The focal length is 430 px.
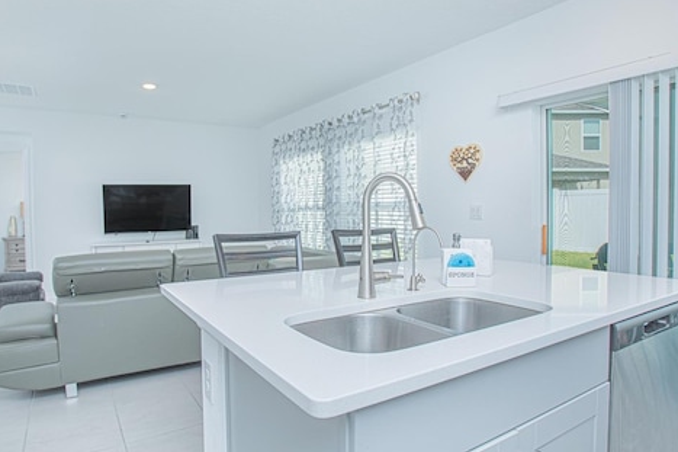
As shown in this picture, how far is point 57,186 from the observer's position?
5546 mm

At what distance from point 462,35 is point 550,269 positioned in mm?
2063

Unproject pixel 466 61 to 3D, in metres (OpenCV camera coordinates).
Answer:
(1.02, -1.32, 3.47)

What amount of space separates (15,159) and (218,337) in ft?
20.2

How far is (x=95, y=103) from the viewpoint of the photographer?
17.0 ft

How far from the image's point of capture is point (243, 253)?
2.08 meters

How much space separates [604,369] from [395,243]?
1512 millimetres

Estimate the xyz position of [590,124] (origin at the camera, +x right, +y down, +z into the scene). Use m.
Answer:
(1.68, -0.68, 2.93)

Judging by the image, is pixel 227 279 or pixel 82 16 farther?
pixel 82 16

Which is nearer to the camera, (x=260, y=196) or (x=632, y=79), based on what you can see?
(x=632, y=79)

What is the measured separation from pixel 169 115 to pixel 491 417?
607 centimetres

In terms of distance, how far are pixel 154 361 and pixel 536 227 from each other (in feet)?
9.29

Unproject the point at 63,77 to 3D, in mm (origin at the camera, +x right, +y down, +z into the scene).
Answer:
(-2744, -1470, 4124)

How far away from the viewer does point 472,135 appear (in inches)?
135

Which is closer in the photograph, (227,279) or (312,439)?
(312,439)

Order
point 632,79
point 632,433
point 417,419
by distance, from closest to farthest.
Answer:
point 417,419 < point 632,433 < point 632,79

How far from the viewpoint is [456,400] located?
35.3 inches

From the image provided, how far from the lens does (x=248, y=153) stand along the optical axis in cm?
699

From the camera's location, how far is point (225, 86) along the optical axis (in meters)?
4.58

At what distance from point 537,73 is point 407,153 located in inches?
50.1

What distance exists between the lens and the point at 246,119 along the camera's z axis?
6.31m

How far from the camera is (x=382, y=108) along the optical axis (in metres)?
4.27

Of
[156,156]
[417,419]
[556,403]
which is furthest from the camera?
[156,156]
